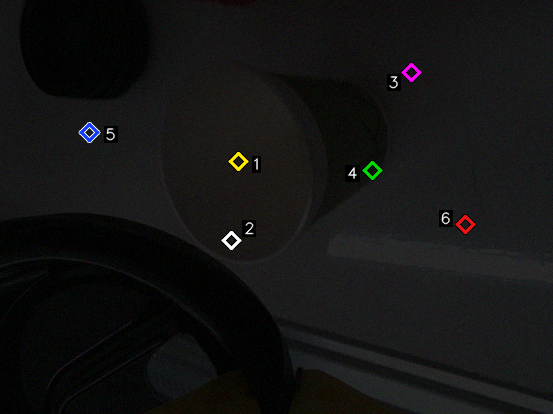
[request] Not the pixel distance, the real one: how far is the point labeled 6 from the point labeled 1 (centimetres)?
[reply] 13.0
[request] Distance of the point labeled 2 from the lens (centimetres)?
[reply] 21.9
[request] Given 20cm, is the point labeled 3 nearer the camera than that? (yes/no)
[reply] no
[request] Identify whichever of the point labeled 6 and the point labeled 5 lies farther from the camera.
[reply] point labeled 5
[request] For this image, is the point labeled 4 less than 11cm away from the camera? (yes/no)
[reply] no
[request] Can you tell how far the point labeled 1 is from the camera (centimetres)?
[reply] 25.5
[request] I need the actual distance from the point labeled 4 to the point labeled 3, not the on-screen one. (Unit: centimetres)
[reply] 5.6
